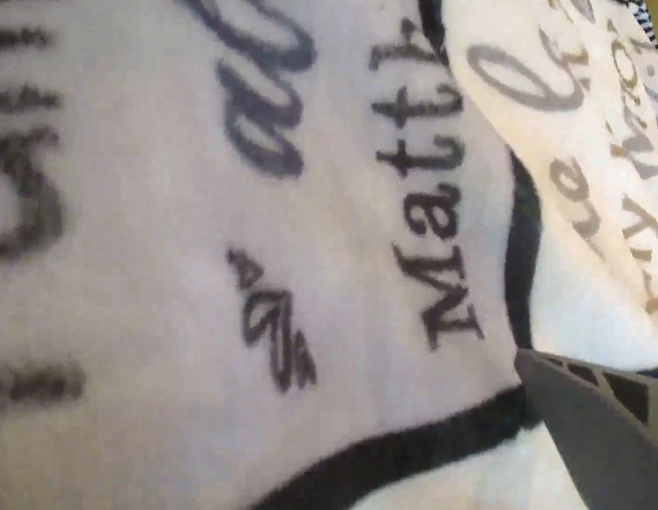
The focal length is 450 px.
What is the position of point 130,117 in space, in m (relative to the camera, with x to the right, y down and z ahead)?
(-0.036, -0.024, 0.079)

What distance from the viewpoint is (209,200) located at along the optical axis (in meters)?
0.09

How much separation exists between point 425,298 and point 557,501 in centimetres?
7.1

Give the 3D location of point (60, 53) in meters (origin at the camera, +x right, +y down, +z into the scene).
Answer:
(-0.048, -0.035, 0.074)

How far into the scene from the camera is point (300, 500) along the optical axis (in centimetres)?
8.1

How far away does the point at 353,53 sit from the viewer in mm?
112

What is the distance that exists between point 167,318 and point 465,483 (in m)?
0.08

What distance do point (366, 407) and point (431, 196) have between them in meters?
0.06

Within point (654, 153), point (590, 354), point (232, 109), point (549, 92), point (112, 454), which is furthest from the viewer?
point (654, 153)

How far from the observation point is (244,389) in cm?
8.1

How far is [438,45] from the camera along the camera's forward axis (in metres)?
0.15

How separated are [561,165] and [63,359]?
172mm

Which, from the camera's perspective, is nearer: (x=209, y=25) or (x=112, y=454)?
(x=112, y=454)

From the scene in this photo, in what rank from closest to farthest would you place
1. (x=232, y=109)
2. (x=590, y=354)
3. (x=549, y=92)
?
(x=232, y=109), (x=590, y=354), (x=549, y=92)

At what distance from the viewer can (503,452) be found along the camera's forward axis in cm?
11.1

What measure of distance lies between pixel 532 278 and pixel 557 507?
66 mm

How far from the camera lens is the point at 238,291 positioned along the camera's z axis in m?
0.09

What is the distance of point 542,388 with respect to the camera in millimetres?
95

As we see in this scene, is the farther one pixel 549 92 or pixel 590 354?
pixel 549 92

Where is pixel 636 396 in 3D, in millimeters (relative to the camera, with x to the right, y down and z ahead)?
(57, 27, 76)

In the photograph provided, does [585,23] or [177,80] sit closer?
[177,80]

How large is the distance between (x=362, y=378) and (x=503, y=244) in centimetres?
6.0

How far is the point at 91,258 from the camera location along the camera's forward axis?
0.07m
